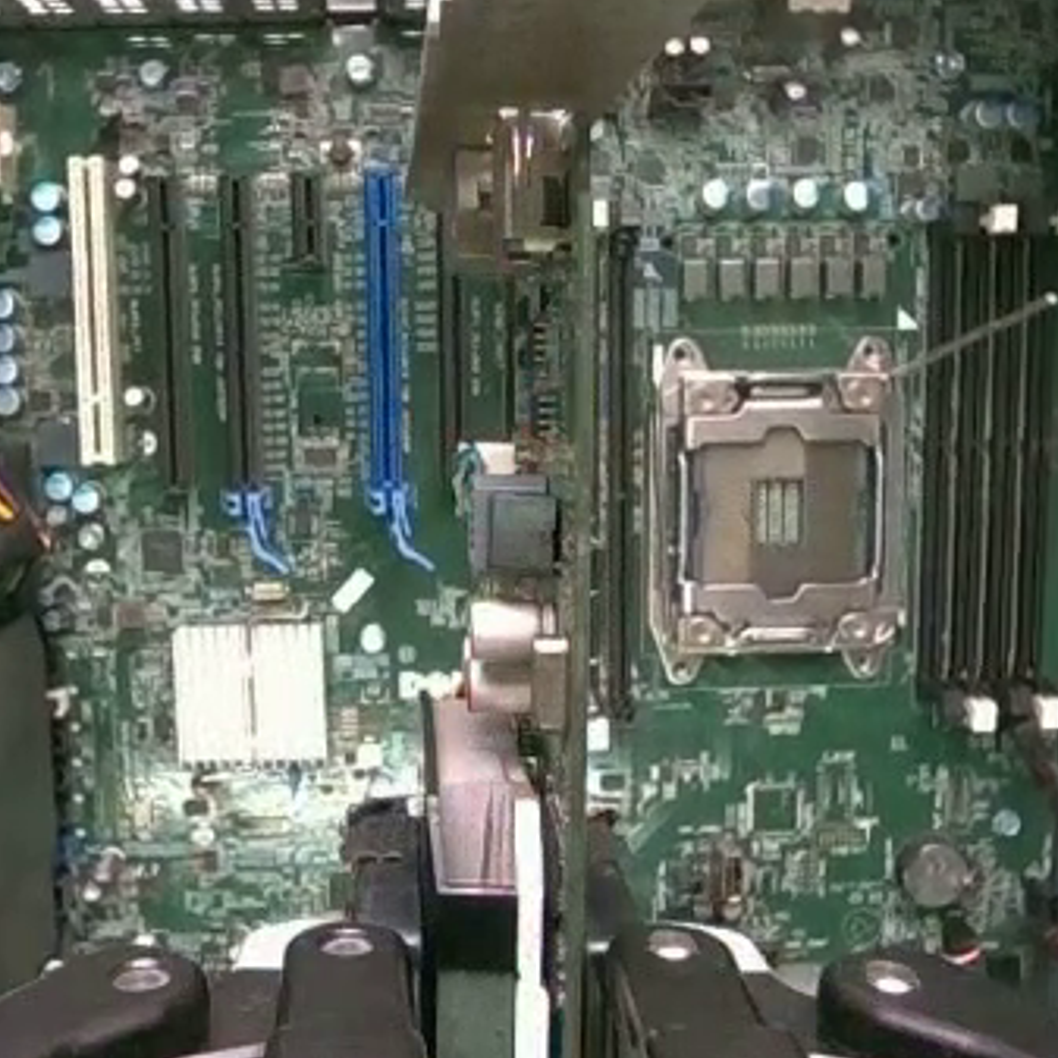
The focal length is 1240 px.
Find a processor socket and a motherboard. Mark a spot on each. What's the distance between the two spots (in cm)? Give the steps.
Processor socket: at (773, 507), depth ≈ 36.6 cm
Motherboard: at (284, 428), depth ≈ 36.1 cm
Offset in the image plane ≈ 14.6 cm
Depth offset = 36.6 − 36.1 = 0.5 cm
Straight-line distance = √(offset in the image plane² + depth offset²) = √(14.6² + 0.5²) = 14.6 cm
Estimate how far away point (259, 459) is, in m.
0.36
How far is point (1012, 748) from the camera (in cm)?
37.8
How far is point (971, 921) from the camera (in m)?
0.39
